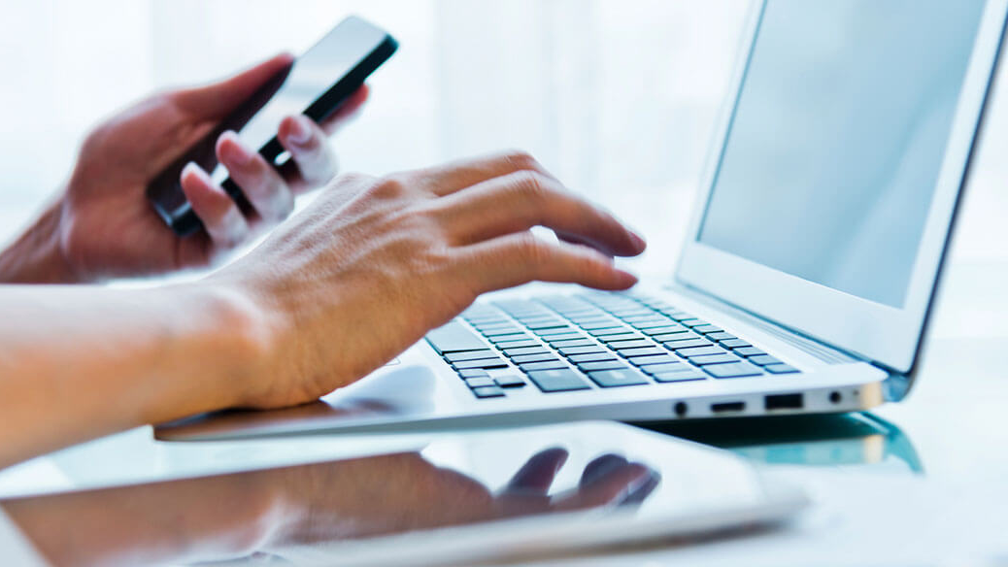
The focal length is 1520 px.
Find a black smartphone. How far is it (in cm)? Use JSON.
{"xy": [272, 105], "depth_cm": 59.5}
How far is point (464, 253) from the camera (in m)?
0.415
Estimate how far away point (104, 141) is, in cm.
65.5
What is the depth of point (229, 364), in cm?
38.3
